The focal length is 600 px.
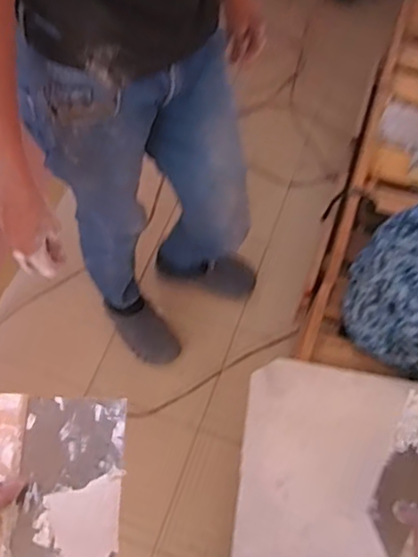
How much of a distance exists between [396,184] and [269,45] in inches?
42.43

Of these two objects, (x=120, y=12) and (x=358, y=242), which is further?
(x=358, y=242)

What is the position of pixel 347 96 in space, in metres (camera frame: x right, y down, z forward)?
(0.502, -0.659, 2.292)

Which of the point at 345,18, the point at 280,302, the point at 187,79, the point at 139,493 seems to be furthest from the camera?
the point at 345,18

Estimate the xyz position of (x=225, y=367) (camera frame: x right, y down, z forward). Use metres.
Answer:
(0.045, 0.247, 1.628)

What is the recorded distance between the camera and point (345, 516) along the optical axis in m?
0.981

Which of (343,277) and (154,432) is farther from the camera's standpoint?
(154,432)

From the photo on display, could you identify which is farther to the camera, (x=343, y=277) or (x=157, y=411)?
(x=157, y=411)

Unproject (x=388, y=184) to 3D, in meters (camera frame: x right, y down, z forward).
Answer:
(0.425, -0.221, 1.478)

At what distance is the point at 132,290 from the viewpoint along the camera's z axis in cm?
157.0

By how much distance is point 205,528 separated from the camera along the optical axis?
142.5 cm

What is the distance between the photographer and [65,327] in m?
1.680

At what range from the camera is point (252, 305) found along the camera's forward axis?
1732mm

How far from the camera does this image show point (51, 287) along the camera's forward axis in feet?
5.691

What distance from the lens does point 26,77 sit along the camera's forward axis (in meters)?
0.865

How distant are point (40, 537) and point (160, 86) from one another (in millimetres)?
675

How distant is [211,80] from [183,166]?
15.6cm

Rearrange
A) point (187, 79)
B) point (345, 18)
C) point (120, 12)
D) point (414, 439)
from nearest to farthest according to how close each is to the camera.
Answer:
point (414, 439) < point (120, 12) < point (187, 79) < point (345, 18)

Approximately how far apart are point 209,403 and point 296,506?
61.6cm

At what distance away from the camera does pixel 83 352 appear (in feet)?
5.423

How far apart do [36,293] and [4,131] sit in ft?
3.445

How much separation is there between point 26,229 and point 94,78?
221mm

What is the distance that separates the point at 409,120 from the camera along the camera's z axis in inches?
62.37
